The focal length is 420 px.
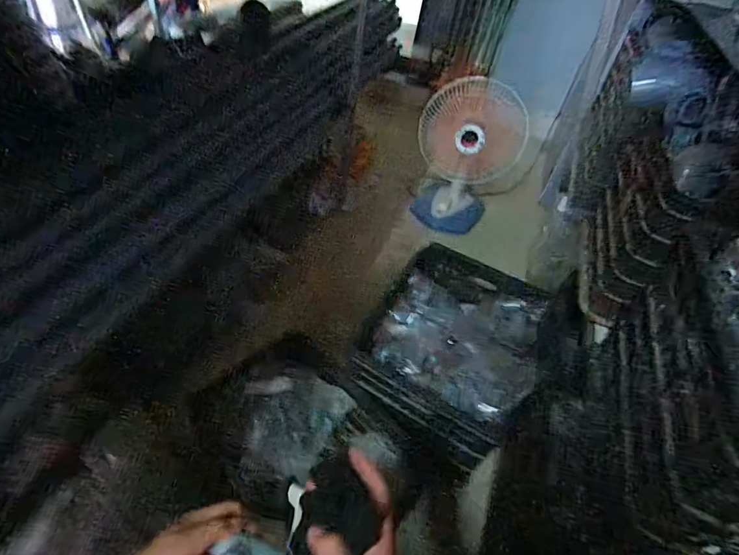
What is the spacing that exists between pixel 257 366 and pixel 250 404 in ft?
0.281

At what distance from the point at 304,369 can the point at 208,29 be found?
1.032m

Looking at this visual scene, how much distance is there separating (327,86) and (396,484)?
1.181 meters

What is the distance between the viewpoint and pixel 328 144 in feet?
4.664

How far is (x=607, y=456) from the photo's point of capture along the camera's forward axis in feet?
2.055

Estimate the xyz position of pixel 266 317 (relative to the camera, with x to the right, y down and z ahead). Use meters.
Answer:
(-0.248, 0.096, 0.990)

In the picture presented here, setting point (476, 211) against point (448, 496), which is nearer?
point (448, 496)

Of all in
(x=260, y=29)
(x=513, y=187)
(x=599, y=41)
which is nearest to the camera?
(x=260, y=29)

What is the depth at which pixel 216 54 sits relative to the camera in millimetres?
1213

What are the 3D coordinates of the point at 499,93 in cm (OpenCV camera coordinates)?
(55.4, -79.4, 187.2)

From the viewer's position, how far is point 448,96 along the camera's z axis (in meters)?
1.633

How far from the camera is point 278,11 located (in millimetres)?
1224

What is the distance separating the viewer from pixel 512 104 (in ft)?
6.181

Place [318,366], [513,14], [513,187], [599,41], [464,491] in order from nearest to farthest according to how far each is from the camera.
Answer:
[464,491]
[318,366]
[599,41]
[513,187]
[513,14]

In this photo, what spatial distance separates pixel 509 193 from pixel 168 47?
5.253 feet

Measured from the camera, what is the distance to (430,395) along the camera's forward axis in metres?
0.976

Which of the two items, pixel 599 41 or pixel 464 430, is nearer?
pixel 464 430

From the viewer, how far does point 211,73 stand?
121.2cm

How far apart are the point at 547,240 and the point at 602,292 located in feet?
1.784

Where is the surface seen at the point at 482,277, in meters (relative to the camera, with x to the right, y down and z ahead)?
(0.316, 0.001, 1.230)

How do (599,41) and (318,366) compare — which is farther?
(599,41)

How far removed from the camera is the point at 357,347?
1028 mm

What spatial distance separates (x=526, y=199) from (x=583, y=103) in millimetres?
467
